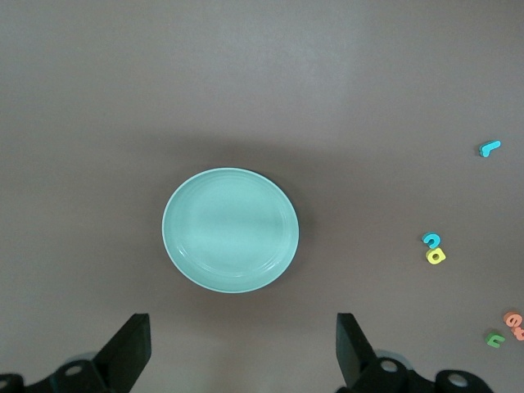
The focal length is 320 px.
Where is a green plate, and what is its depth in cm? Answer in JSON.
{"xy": [230, 223], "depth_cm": 47.5}
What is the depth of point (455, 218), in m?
0.474
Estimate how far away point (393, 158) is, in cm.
44.6
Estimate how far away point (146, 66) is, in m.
0.410
